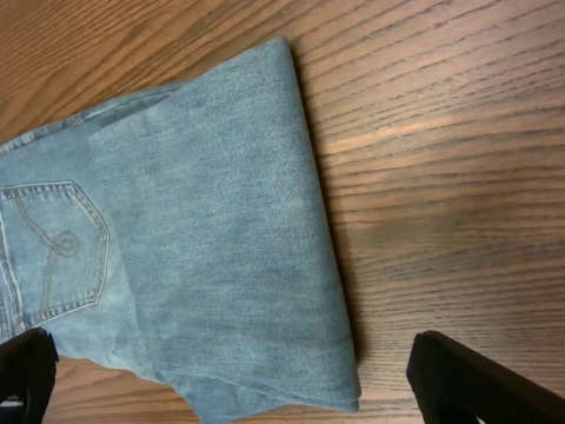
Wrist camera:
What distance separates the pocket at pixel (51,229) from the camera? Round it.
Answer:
14 inches
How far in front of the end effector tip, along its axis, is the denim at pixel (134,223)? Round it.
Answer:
7 inches
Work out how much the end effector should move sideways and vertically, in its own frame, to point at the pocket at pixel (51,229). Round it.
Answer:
Left 7 inches; down 4 inches
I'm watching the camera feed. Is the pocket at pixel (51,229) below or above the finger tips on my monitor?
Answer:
Above
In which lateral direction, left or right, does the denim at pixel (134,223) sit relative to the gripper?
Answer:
Left
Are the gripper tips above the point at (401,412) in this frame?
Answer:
Yes
